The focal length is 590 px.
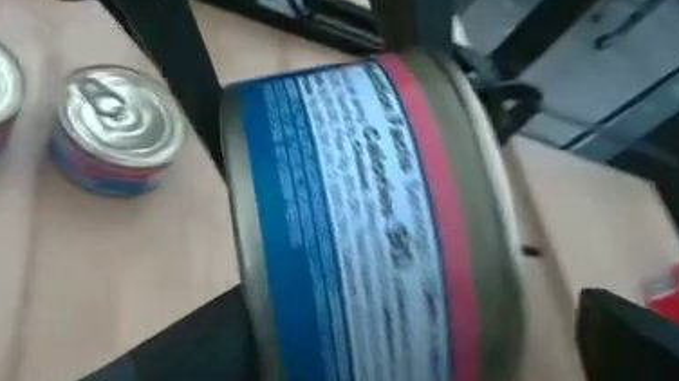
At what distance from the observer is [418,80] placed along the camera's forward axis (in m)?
0.107

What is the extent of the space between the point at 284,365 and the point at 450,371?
0.028 meters

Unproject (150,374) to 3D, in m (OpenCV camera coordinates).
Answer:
(-0.022, 0.021, 0.067)

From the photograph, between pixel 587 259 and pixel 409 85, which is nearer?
pixel 409 85

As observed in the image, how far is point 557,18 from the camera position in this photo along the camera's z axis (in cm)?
200.0

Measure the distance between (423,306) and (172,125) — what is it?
35.3cm

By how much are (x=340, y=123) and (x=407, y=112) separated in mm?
12

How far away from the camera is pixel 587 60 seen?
10.850ft

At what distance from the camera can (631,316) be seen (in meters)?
0.087

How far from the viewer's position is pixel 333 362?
93mm

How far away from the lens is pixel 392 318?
0.305 ft

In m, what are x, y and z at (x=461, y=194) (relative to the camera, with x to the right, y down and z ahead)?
(0.020, 0.001, 0.094)

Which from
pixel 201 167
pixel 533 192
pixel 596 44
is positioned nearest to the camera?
pixel 533 192

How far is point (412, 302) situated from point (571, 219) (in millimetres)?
363

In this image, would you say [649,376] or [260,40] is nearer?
[649,376]

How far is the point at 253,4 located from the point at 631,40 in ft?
12.937

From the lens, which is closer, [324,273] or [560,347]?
[324,273]

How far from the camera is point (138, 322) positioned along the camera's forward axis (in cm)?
36.5

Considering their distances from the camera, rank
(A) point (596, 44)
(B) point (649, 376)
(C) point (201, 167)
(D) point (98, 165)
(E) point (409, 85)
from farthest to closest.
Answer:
(A) point (596, 44) → (C) point (201, 167) → (D) point (98, 165) → (E) point (409, 85) → (B) point (649, 376)

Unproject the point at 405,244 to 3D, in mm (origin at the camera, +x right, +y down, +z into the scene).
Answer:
(11, 9, 93)

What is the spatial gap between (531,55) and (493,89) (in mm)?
1478

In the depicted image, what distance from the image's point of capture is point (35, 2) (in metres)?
0.469

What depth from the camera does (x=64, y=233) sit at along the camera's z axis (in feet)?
1.225
